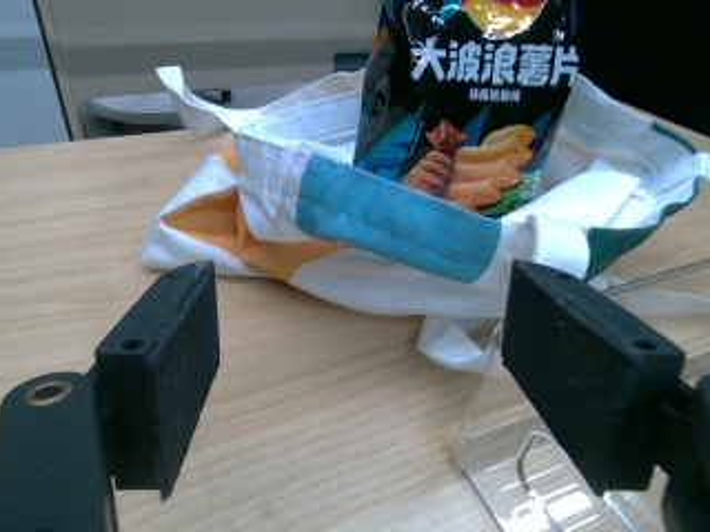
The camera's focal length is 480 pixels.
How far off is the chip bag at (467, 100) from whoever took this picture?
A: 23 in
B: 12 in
B: 12 in
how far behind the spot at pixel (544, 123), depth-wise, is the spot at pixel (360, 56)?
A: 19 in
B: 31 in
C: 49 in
C: 49 in
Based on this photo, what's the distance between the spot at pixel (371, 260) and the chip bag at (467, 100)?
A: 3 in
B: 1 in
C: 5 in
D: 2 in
C: 5 in
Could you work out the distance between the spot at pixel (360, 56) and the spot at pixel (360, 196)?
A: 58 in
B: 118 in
A: 58 in
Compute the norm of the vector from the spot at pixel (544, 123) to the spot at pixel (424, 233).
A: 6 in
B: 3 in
A: 6 in
